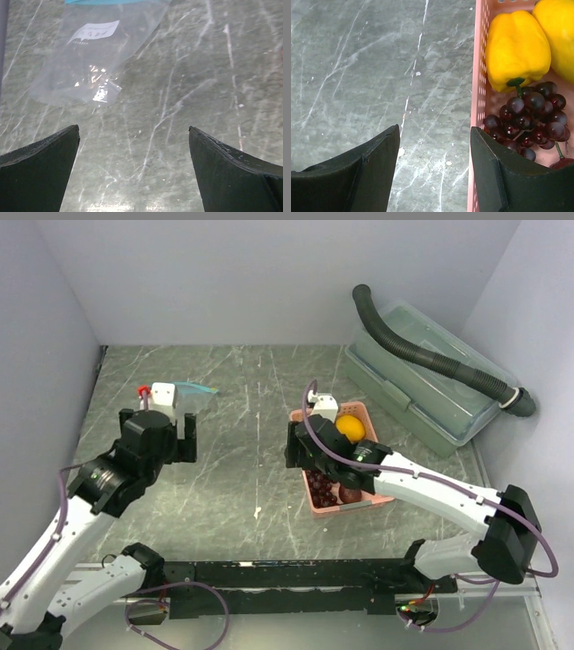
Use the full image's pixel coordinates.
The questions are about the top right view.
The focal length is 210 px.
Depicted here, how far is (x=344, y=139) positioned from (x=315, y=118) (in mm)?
73

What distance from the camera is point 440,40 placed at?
0.312 m

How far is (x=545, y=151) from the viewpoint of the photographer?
266 millimetres

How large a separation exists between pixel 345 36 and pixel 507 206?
37.9 cm

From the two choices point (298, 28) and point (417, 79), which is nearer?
point (417, 79)

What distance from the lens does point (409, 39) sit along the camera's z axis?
12.92 inches

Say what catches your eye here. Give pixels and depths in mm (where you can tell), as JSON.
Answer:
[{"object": "yellow bell pepper", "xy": [517, 50], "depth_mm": 214}, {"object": "reddish-brown fruit", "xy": [563, 162]}, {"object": "pink basket", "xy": [478, 86], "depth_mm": 217}]

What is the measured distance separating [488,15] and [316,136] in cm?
34.9

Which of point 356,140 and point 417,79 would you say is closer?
point 417,79

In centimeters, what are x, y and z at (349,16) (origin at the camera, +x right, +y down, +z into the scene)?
(-14.3, -15.3, 36.3)

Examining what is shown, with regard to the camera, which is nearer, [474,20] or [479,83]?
[479,83]

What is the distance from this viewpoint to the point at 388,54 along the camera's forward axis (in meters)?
0.339

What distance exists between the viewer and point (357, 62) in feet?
1.174

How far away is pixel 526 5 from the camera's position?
26.4 centimetres

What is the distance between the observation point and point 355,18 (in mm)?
359

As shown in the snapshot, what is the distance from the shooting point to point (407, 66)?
1.080ft

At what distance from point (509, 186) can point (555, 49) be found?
0.675ft

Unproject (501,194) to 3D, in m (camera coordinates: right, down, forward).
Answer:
(0.024, 0.030, 0.070)
